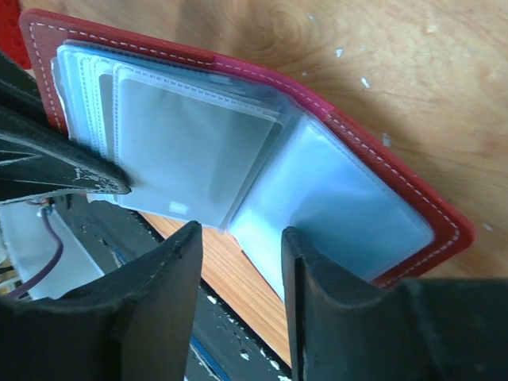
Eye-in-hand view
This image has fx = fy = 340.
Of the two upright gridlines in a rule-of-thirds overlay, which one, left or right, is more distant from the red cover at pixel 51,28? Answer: right
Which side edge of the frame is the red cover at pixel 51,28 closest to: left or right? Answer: left
